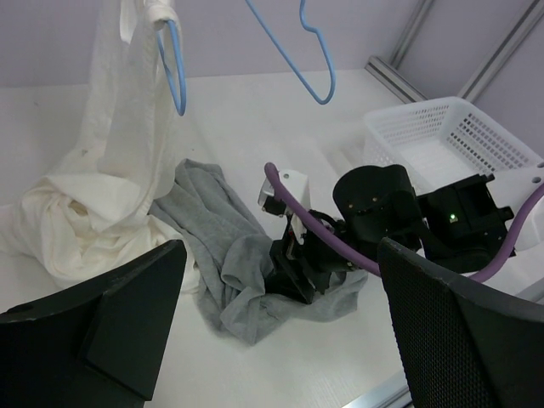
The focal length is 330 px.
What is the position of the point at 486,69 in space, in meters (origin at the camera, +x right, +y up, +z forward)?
(0.466, 0.300, 0.727)

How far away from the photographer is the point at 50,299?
83mm

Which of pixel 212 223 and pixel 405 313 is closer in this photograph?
pixel 405 313

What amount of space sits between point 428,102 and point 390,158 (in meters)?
0.24

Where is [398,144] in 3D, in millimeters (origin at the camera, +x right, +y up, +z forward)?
(272, 135, 738)

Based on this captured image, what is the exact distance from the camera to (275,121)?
2.370ft

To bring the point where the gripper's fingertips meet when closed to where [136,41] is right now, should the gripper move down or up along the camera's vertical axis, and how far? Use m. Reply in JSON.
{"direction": "up", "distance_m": 0.133}

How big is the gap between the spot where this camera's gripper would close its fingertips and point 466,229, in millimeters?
230

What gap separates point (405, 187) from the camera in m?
0.29

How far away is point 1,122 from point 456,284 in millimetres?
697

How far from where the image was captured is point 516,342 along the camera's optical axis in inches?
2.39

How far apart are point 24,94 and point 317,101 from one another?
58.7cm

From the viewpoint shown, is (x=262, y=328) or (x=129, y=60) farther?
(x=262, y=328)

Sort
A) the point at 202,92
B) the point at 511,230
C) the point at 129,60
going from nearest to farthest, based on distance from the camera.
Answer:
the point at 129,60 < the point at 511,230 < the point at 202,92

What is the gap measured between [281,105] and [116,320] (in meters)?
0.73

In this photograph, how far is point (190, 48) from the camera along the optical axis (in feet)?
2.31

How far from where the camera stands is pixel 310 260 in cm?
37.2

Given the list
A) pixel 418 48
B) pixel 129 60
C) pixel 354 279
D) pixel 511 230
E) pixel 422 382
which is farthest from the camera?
pixel 418 48

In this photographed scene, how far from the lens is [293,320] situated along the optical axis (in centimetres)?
45.1

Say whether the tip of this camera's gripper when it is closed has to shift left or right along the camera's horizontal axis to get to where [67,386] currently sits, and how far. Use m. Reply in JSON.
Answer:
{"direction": "left", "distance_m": 0.046}

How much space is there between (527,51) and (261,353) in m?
0.82

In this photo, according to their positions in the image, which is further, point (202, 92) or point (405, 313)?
point (202, 92)

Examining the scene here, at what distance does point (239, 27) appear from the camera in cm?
71.9

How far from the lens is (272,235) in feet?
1.74

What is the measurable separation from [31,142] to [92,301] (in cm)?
58.9

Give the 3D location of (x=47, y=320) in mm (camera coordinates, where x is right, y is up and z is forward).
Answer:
(-45, -23, 64)

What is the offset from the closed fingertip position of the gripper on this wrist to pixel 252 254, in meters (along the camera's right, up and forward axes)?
(-0.034, -0.048, 0.296)
